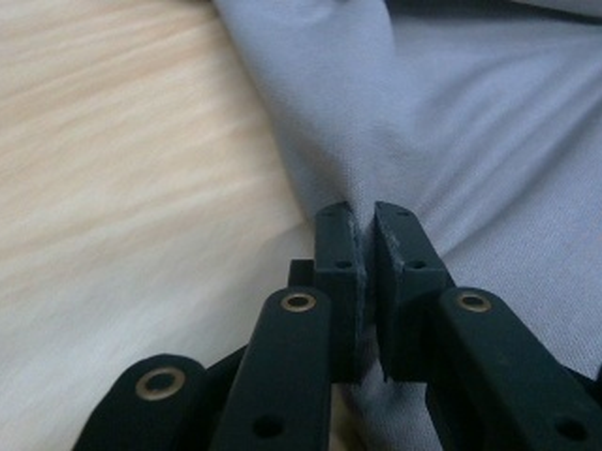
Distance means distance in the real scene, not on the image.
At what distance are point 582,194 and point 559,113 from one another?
0.039m

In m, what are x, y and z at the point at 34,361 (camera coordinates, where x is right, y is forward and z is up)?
(-0.063, 0.100, -0.032)

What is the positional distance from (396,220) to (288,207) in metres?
0.037

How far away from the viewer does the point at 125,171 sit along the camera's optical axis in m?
0.126

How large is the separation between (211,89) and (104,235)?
6.2 centimetres

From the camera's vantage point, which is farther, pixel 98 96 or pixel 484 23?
pixel 484 23

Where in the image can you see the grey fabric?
(506, 160)

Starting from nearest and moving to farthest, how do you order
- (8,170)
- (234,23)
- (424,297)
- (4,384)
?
(424,297) < (4,384) < (8,170) < (234,23)

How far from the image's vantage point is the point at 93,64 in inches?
5.75

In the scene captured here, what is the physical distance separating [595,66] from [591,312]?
0.114 metres

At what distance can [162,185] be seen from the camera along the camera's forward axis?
124mm

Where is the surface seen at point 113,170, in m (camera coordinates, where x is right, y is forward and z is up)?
(-0.056, 0.126, 0.017)

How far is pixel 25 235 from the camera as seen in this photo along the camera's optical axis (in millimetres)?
115

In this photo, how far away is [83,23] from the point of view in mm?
156

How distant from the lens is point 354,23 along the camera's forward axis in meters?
0.150

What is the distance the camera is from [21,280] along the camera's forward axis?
0.109m

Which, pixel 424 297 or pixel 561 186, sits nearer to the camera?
pixel 424 297

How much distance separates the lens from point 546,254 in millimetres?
99
